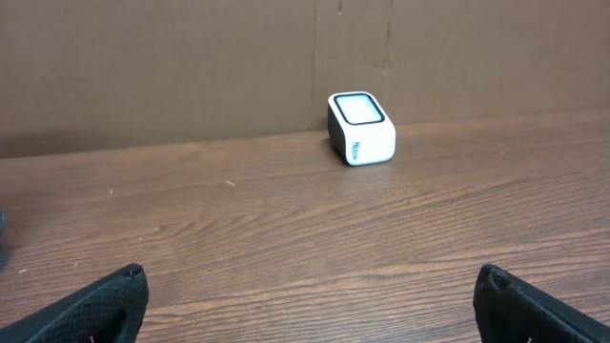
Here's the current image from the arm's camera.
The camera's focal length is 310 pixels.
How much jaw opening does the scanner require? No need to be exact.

11 cm

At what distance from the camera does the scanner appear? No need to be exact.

50 cm

